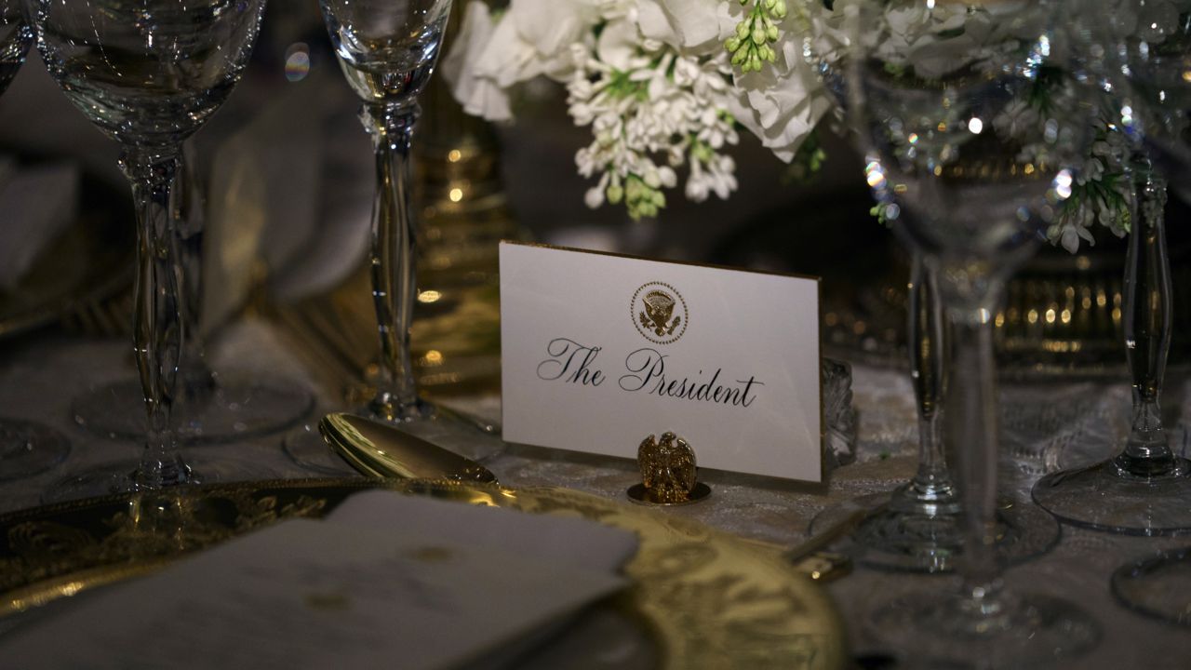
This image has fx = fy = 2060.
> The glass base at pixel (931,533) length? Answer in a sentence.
The longest measurement of the glass base at pixel (931,533) is around 0.064 m.
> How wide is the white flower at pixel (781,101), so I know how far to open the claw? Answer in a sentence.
The width across the white flower at pixel (781,101) works out to 0.032 m.
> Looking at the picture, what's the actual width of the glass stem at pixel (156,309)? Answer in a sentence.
The span of the glass stem at pixel (156,309) from edge to edge is 0.013 m.
